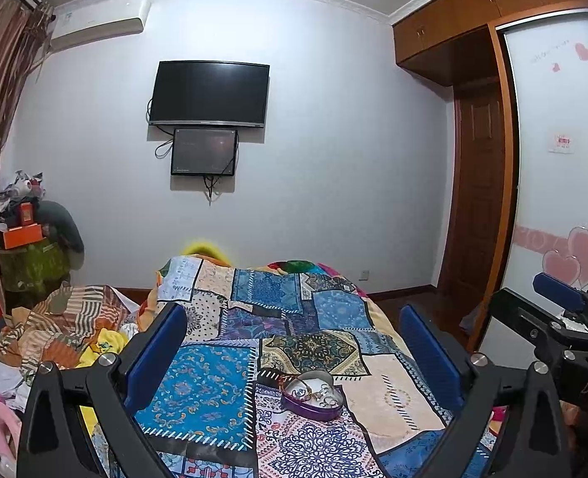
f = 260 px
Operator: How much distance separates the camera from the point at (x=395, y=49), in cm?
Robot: 163.0 centimetres
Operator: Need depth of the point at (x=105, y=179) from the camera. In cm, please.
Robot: 130.9 centimetres
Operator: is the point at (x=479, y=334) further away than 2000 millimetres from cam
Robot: nope
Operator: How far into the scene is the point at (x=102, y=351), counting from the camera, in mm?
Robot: 491 millimetres
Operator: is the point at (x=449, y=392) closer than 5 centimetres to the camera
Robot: nope
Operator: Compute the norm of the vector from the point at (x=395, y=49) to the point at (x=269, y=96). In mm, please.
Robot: 1252 millimetres
